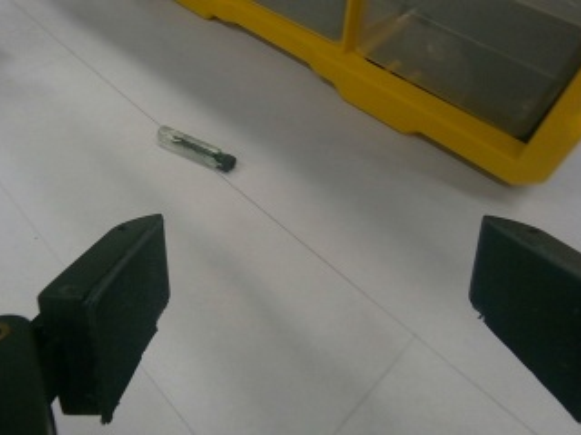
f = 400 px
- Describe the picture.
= A small clear tube with a dark end lies on a pale surface between a yellow-framed container and two dark gripper fingers.
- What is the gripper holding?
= Nothing
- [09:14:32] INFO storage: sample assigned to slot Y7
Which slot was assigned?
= Slot Y7
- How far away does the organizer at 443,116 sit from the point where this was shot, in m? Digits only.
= 0.219
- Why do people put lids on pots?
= A lid traps heat and steam so food cooks faster.
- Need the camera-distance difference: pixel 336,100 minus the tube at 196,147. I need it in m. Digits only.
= 0.035
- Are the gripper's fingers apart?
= Yes, there is a wide gap between the fingers.
